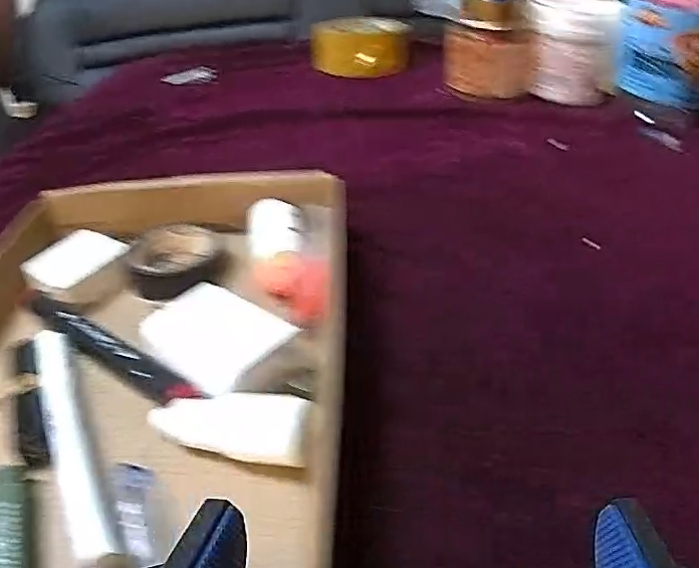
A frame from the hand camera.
Input: What's the distance to the black leather sofa seen at (x=210, y=0) from the camera position? Tell me briefly.
Output: 146.4 centimetres.
Input: Which of the two, the spot at (x=662, y=441) or the spot at (x=468, y=96), is further from the camera? Answer in a sentence.
Output: The spot at (x=468, y=96), it's more distant.
Input: What is the depth value of the spot at (x=623, y=289)? Tell me briefly.
Output: Maybe 32.5 centimetres.
Input: Which is nearer to us in this shot, the spot at (x=118, y=148) or the spot at (x=610, y=418)? Tell me briefly.
Output: The spot at (x=610, y=418).
